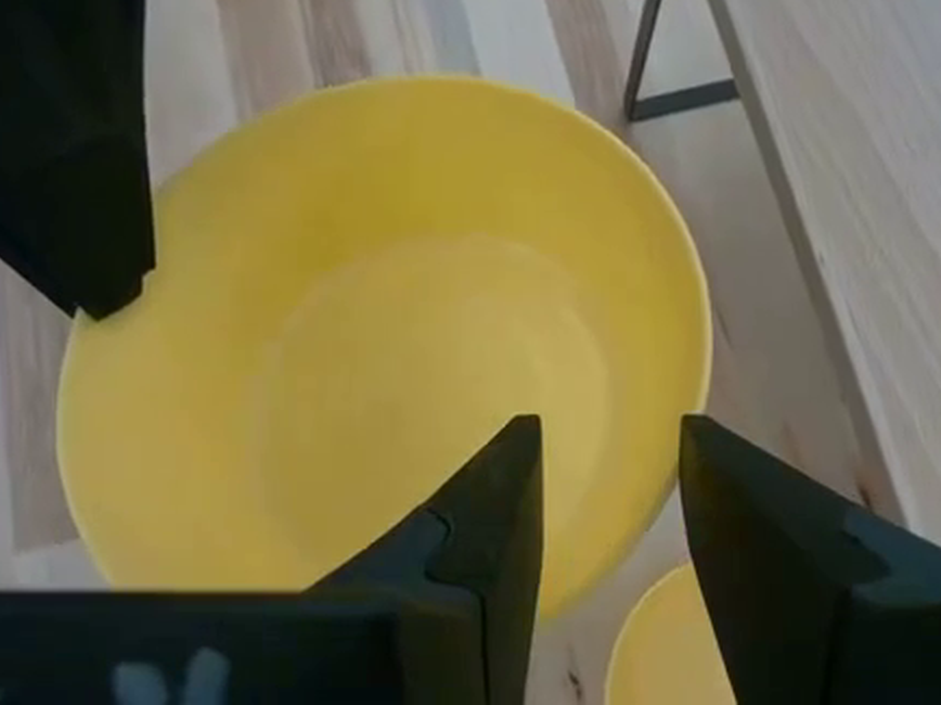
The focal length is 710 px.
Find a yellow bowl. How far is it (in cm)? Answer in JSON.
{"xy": [426, 278], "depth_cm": 15.9}
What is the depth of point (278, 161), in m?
0.148
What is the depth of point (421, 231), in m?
0.160
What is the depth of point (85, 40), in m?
0.119
